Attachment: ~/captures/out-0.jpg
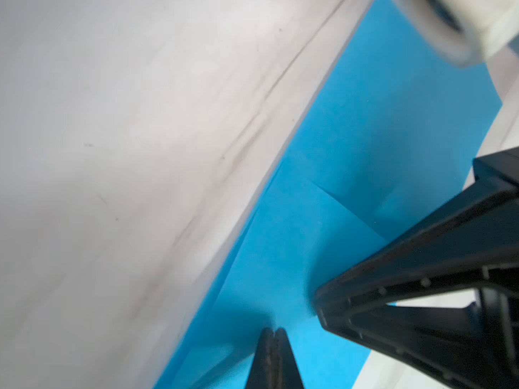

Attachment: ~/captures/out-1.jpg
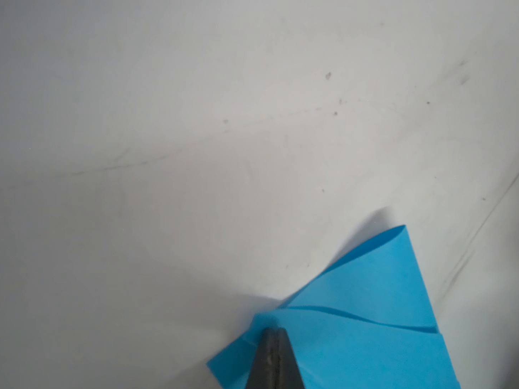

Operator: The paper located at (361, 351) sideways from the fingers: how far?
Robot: right by 0.041 meters
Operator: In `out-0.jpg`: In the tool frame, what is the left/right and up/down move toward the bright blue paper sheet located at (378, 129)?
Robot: right by 0.050 meters / up by 0.068 meters
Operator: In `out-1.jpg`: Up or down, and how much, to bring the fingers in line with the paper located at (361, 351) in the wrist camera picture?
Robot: down by 0.017 meters
